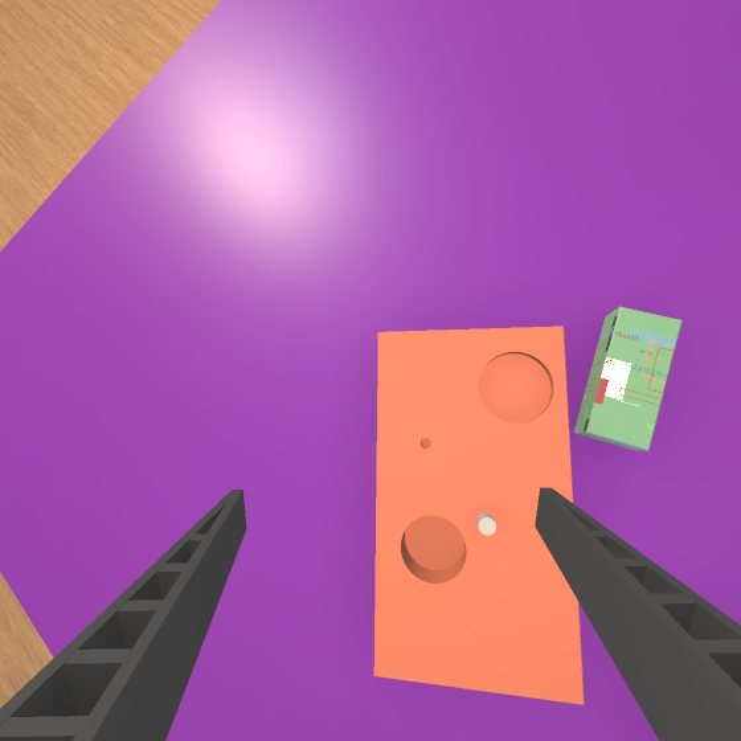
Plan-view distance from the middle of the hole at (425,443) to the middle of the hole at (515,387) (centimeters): 5.0 centimetres
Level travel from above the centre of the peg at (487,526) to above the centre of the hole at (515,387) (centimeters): 6.4 centimetres
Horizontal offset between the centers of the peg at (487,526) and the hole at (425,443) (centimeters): 4.4 centimetres
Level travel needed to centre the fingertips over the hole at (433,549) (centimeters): 3.0 centimetres
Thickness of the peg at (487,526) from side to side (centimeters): 0.8 centimetres
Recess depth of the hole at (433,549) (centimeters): 1.7 centimetres
